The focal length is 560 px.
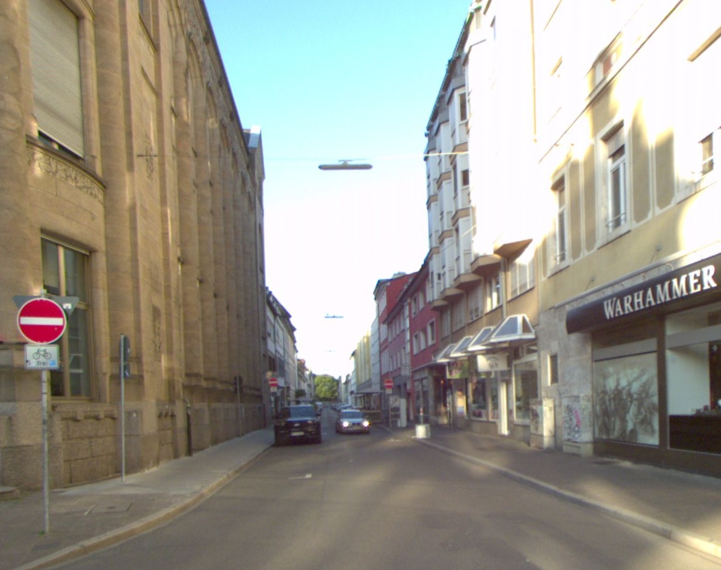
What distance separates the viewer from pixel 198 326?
74.8 ft

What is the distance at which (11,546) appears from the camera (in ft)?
24.6

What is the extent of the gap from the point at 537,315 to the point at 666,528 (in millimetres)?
11447

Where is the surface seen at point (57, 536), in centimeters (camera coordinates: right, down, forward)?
(-420, 350, 792)

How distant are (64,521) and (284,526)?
11.9 feet

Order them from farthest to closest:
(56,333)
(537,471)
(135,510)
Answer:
(537,471) > (135,510) > (56,333)

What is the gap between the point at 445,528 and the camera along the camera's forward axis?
7168 mm

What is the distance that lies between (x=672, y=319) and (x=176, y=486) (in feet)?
35.7

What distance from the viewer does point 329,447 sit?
73.4 feet

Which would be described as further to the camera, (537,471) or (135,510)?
(537,471)

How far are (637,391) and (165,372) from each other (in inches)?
531

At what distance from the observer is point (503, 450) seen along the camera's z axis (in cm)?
1688

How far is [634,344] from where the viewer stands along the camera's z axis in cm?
1304

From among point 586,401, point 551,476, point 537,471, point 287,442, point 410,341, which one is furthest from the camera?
point 410,341

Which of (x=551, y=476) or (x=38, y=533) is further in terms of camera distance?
(x=551, y=476)

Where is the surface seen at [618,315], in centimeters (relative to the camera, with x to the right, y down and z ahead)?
(532, 57, 1116)

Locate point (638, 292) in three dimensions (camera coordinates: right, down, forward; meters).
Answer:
(5.34, 0.09, 10.42)

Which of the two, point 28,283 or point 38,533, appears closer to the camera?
point 38,533

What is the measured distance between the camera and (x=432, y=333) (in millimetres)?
35824

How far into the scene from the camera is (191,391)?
2180 centimetres

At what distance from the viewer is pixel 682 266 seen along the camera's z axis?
8681 mm

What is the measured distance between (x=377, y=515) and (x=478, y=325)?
55.8 ft

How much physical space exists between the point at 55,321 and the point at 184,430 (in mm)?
11453
